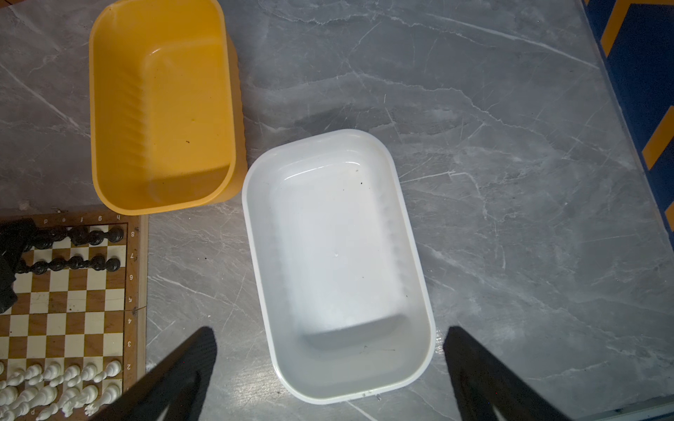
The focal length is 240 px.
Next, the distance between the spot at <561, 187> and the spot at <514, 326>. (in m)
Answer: 0.171 meters
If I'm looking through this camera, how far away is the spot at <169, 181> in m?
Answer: 0.322 meters
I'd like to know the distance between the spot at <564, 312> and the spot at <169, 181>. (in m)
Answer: 0.522 meters
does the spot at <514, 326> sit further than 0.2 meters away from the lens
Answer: yes
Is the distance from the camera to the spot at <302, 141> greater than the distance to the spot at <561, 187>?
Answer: no
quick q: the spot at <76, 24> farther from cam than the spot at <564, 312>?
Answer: yes
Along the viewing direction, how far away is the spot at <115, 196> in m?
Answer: 0.269 meters
